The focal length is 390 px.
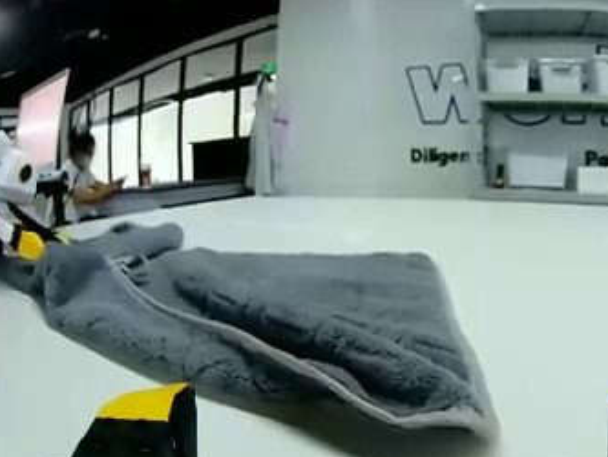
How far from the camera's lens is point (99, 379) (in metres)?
0.183

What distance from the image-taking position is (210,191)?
2.815 m

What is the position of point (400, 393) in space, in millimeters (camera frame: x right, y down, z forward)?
(36, 66, 141)

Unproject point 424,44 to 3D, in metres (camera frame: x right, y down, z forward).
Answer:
(0.844, -1.383, 2.561)

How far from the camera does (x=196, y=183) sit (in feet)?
9.554

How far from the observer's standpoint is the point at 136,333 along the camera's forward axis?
218 mm

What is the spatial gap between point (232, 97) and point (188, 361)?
4.403 m

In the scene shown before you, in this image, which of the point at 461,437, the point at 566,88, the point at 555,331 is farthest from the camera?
the point at 566,88

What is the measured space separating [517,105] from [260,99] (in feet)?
6.228

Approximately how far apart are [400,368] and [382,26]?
3087 millimetres

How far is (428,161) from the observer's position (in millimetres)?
2682

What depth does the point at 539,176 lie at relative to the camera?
1.999 meters

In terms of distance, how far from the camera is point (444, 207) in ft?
2.871

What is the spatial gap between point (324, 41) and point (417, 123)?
100.2cm

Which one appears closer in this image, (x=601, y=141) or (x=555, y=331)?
(x=555, y=331)

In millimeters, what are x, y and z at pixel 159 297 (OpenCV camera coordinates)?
(-119, 54, 297)

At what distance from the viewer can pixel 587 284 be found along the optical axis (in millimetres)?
268

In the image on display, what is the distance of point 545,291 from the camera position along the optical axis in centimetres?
26.9

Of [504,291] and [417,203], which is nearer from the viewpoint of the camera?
[504,291]

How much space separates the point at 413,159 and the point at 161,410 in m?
2.827

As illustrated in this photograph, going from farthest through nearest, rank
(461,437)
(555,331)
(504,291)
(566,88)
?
(566,88)
(504,291)
(555,331)
(461,437)

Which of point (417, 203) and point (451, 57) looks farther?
point (451, 57)

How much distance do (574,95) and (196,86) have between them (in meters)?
4.207
